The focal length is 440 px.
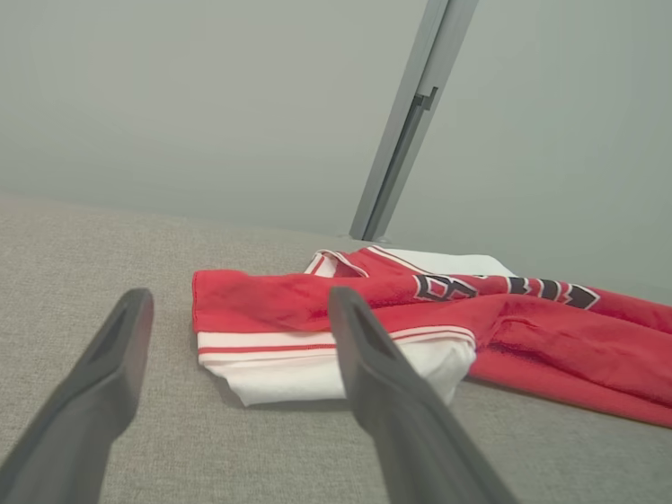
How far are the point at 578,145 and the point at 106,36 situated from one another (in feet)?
2.457

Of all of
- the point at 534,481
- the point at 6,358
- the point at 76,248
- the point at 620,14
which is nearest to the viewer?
the point at 6,358

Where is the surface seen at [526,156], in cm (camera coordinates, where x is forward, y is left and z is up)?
(79.7, -30.7, 15.7)

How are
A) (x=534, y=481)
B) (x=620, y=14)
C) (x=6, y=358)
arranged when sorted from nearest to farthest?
(x=6, y=358), (x=534, y=481), (x=620, y=14)

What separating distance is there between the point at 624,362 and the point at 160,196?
1.894 ft

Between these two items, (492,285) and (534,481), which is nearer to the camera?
(534,481)

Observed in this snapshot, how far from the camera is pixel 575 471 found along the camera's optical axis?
0.266m

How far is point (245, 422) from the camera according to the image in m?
0.220

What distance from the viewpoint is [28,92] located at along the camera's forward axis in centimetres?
51.9

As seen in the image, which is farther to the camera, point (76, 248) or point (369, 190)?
point (369, 190)

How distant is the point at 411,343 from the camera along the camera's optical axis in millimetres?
257

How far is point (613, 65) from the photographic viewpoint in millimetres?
745

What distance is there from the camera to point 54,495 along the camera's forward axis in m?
0.055

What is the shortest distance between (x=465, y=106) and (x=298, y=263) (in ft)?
1.563

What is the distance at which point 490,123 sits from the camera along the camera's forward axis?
752 millimetres

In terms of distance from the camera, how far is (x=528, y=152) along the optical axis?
79.4cm

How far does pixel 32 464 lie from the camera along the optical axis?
5.6 centimetres

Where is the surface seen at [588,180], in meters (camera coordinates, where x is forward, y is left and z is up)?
(0.847, -0.425, 0.124)

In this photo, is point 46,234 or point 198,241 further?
point 198,241

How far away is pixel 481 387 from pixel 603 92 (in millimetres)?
657

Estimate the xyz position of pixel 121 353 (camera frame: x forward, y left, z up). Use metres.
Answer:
(0.076, 0.039, -0.019)

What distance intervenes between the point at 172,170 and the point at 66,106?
17.0 centimetres

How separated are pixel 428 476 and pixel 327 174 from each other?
2.183ft
